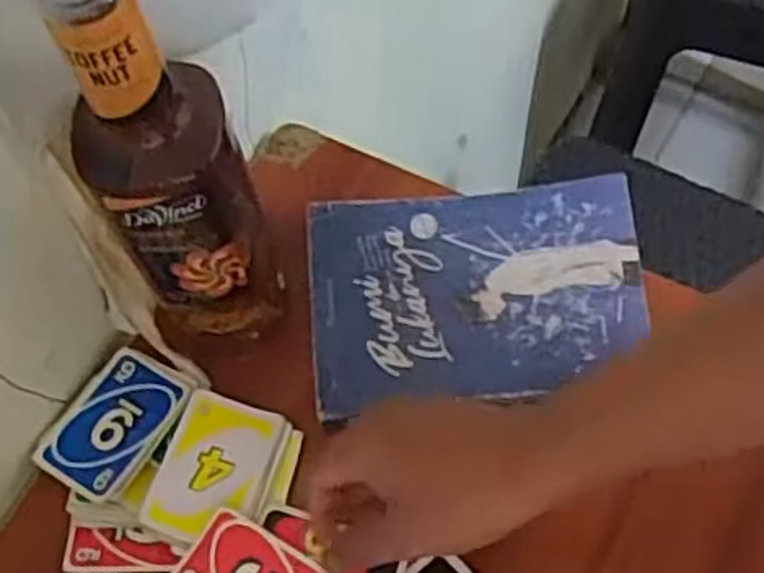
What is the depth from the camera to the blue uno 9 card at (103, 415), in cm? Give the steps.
Opposite edges: (165, 363), (63, 485)
True size across the view ≈ 9.2 cm
Apparent size = √((165 − 63)² + (485 − 363)²) = 159 px
Focal length ≈ 940 px
Depth = focal length × true size / apparent size = 940 × 9.2 / 159 = 54.4 cm
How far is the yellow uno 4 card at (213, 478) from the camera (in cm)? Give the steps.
Opposite edges: (244, 404), (183, 546)
True size across the view ≈ 8.8 cm
Apparent size = √((244 − 183)² + (546 − 404)²) = 155 px
Depth = focal length × true size / apparent size = 940 × 8.8 / 155 = 53.4 cm
